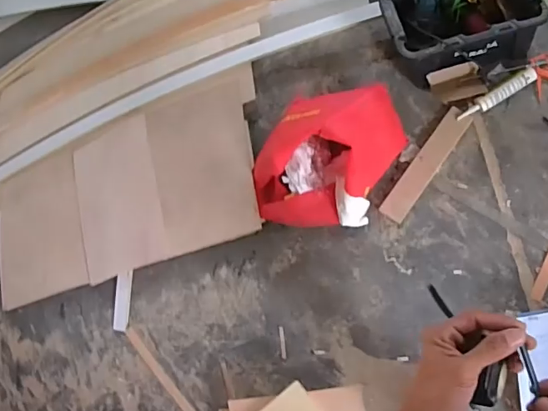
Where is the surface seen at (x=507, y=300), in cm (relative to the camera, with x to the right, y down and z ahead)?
(62.8, 26.4, 128.6)

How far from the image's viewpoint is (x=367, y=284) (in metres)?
1.431

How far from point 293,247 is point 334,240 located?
0.428ft

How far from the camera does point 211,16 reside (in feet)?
5.708

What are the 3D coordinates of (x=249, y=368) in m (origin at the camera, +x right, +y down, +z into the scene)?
(-0.087, 0.477, 1.486)

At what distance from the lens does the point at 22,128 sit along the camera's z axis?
194.2 centimetres

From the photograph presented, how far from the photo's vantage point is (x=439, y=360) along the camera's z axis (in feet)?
1.419

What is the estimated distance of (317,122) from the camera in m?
1.387

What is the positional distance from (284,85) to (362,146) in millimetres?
461

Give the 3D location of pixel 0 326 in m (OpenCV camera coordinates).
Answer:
(-1.135, 0.453, 1.834)

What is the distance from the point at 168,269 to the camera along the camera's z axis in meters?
1.669

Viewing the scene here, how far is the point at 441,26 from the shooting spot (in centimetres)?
143.9

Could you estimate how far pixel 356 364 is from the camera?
4.533 ft

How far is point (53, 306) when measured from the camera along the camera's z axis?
1759mm
